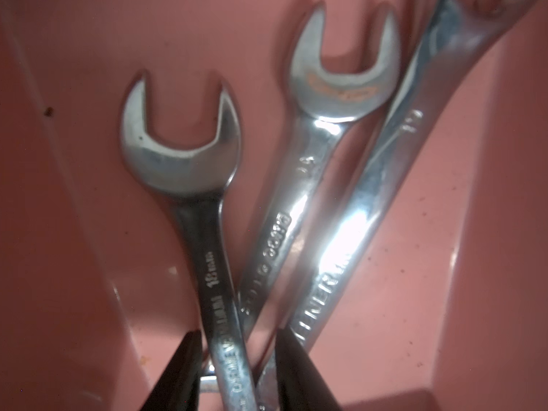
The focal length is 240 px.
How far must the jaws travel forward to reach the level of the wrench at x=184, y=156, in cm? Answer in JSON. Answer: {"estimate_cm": 0.7}
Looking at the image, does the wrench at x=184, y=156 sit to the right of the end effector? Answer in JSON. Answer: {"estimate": false}
